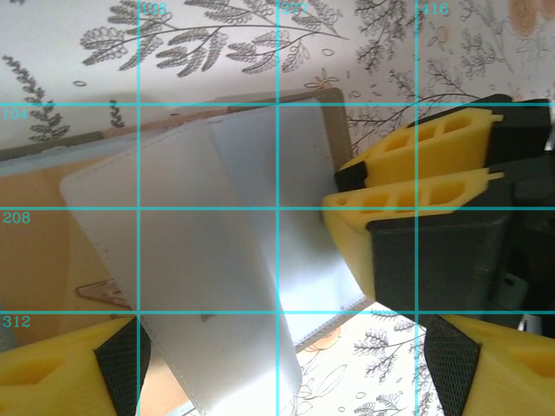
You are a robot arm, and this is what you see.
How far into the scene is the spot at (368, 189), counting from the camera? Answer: 4.8 inches
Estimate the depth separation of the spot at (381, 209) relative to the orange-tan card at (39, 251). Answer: 1.0 inches
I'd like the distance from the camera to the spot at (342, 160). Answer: 6.1 inches
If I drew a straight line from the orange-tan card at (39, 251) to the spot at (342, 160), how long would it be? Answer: 4.7 inches
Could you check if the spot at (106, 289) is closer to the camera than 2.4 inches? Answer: no
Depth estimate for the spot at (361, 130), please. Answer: 6.5 inches
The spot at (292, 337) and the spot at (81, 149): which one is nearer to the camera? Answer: the spot at (81, 149)
